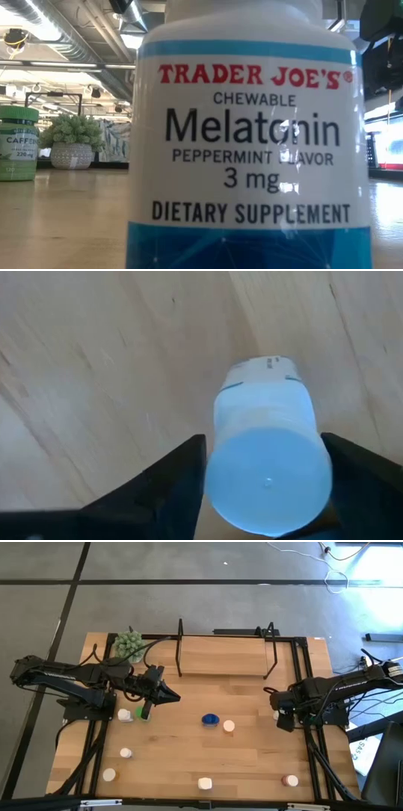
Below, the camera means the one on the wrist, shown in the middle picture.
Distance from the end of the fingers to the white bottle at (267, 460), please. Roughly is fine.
3 cm
